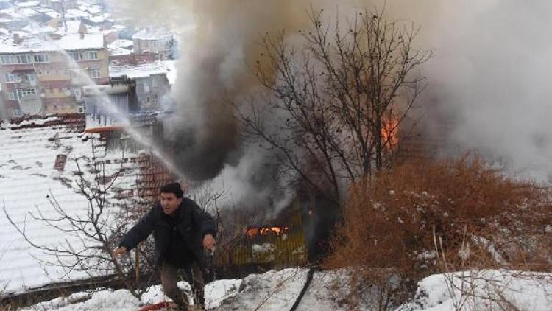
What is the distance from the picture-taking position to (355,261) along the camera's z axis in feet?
17.0

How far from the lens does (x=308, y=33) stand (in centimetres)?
1177

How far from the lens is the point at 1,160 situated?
10156 mm

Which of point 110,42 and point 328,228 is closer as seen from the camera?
point 328,228

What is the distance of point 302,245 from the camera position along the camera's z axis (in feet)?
35.6

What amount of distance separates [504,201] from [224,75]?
388 inches

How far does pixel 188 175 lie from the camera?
12.6 metres

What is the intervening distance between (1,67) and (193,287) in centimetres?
3923

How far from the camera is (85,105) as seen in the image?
41.7ft

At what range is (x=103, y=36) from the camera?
38906 mm

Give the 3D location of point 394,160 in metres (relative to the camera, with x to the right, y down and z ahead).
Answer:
(2.68, 0.11, 9.52)

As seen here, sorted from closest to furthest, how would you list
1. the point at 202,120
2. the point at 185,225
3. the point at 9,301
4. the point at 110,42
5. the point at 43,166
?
the point at 185,225 → the point at 9,301 → the point at 43,166 → the point at 202,120 → the point at 110,42

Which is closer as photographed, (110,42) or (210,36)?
(210,36)

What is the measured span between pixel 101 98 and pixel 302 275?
1055 cm

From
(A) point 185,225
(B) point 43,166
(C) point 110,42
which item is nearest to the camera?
(A) point 185,225

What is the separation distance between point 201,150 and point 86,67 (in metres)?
28.7

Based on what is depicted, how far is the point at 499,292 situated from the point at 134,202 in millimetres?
7553

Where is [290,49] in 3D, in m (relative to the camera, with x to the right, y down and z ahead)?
(0.40, -2.99, 11.86)

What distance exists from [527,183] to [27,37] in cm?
4553

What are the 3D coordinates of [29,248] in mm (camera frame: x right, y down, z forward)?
(-4588, 1735, 7863)

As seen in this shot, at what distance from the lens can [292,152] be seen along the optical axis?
1241 cm

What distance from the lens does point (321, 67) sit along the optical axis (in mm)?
11891
